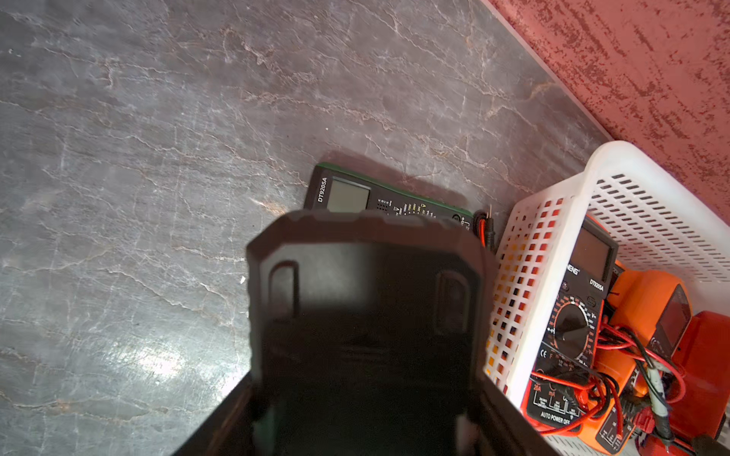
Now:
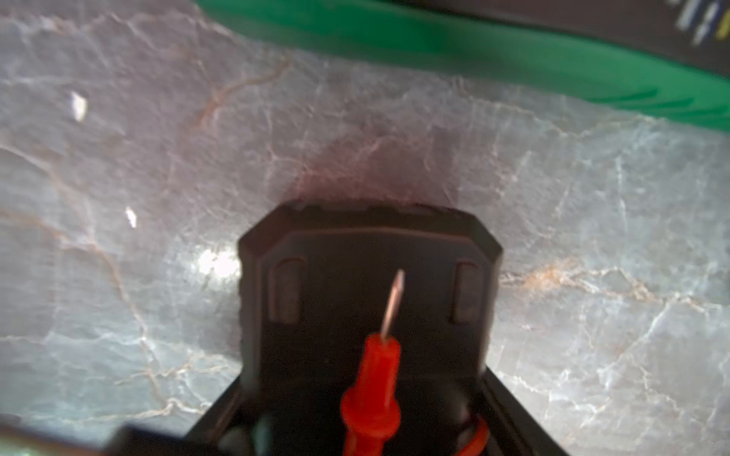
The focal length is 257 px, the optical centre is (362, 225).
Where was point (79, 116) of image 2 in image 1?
[242, 282]
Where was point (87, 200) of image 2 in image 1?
[235, 308]
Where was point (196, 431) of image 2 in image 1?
on the gripper
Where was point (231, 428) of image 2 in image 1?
on the gripper
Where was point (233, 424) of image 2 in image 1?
on the gripper
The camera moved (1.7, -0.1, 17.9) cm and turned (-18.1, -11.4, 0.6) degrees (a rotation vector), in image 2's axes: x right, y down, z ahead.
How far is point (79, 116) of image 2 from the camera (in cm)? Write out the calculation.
In image 1: (242, 282)
Lens distortion: small
With the camera's turn undone = (242, 282) rotated by (18.1, 11.4, -0.6) degrees = (302, 199)
Parallax in x = 302 − 79 = 223 px
Pixels from centre = 302 − 362 = -60 px
Depth = (focal length × move right − pixels from centre × move ahead) / parallax = (257 × 1.7 − (-60) × 17.9) / 223 = (436.9 − (-1074)) / 223 = 1510.9 / 223 = 6.8 cm
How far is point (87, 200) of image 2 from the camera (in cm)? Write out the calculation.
In image 1: (235, 308)
Lens distortion: small
With the camera's turn undone = (235, 308) rotated by (18.1, 11.4, -0.6) degrees = (299, 222)
Parallax in x = 299 − 87 = 212 px
Pixels from centre = 299 − 362 = -63 px
Depth = (focal length × move right − pixels from centre × move ahead) / parallax = (257 × 1.7 − (-63) × 17.9) / 212 = (436.9 − (-1127.7)) / 212 = 1564.6 / 212 = 7.4 cm
